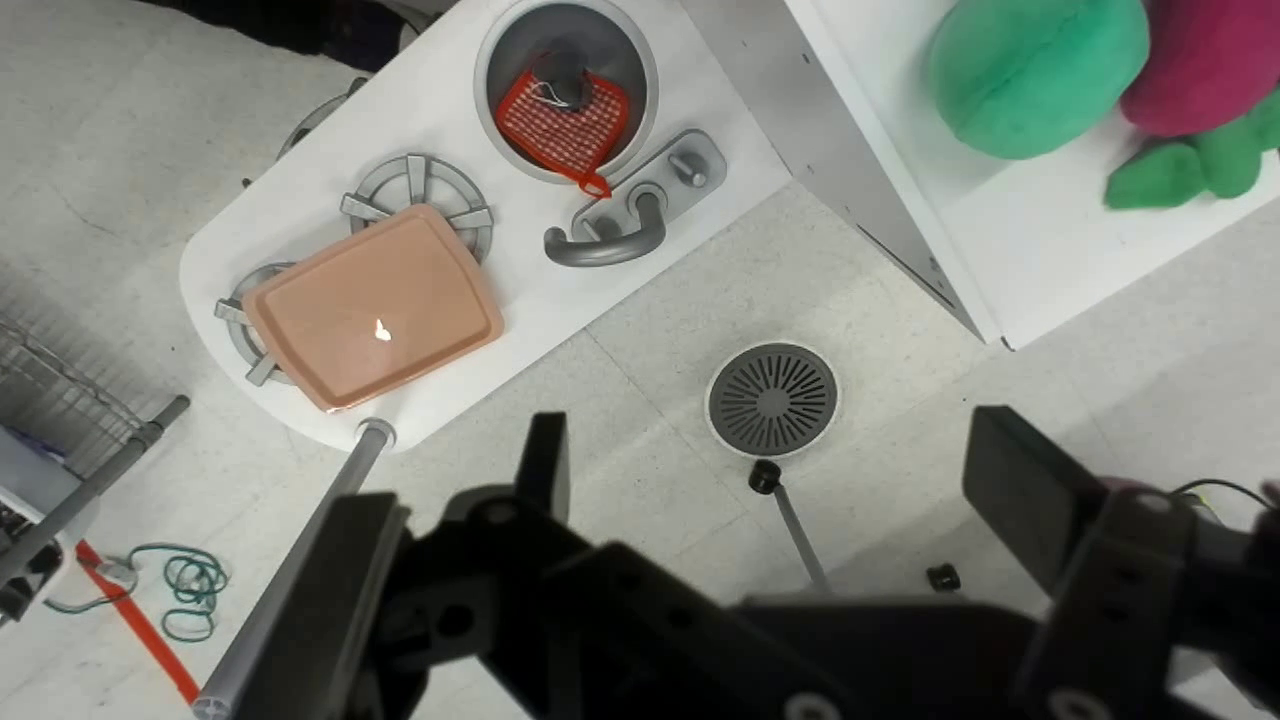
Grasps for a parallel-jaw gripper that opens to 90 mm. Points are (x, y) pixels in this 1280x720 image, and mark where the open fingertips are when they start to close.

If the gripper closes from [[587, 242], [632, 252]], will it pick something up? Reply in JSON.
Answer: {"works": false, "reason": "too_narrow"}

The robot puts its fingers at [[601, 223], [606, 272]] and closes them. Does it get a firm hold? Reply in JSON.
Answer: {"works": true}

